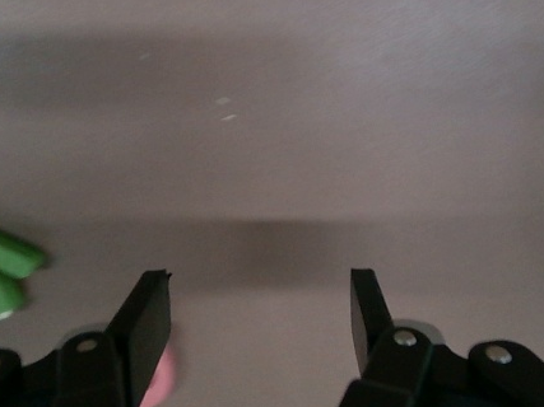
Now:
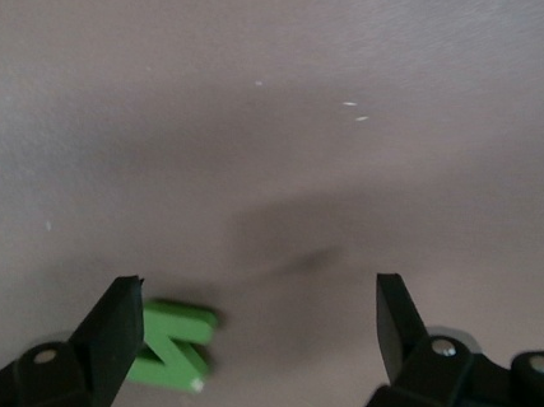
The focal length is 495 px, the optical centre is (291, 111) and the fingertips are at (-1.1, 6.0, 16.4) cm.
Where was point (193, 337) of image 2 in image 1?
[15, 272]
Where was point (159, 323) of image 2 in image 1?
out of view
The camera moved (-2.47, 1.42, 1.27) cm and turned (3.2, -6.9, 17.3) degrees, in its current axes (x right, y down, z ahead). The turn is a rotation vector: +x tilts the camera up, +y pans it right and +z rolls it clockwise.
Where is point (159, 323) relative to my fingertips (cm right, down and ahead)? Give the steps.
Match in image 1: out of view, so can't triangulate
Estimated depth ≈ 19.1 cm
Right of the camera = (x - centre x) × depth / focal length = (159 - 291) × 19.1 / 495 = -5.1 cm
Down from the camera = (y - centre y) × depth / focal length = (323 - 111) × 19.1 / 495 = 8.2 cm
Offset = (right, down, depth) - fingertips = (-5.1, 8.2, 19.1) - (-1.1, 6.0, 16.4) = (-4.0, 2.2, 2.7) cm
Between the fingers? no
